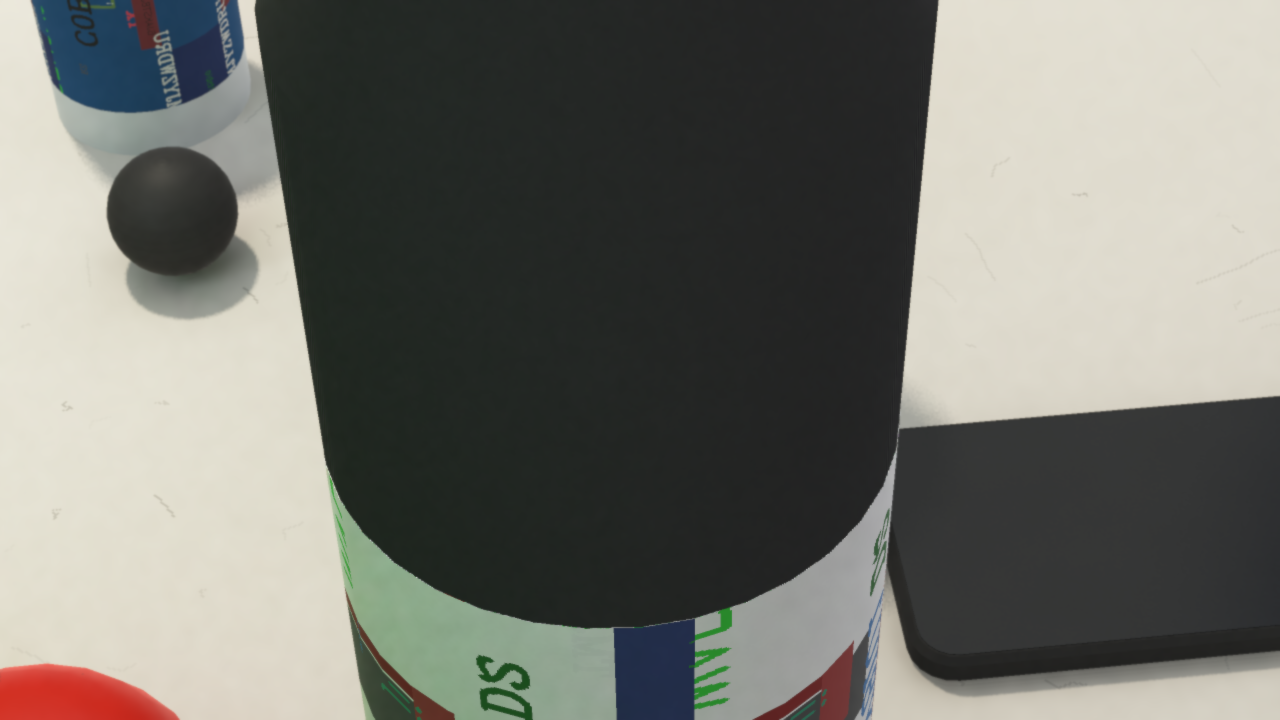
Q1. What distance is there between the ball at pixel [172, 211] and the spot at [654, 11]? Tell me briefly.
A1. Just about 0.340 m.

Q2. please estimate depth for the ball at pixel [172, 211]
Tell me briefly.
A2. Around 0.584 m.

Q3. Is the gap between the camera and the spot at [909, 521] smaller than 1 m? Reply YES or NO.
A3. YES

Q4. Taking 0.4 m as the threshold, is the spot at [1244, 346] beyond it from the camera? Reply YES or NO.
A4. YES

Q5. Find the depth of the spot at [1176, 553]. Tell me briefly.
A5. Roughly 0.525 m.

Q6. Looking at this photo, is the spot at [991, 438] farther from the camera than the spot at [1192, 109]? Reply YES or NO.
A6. NO

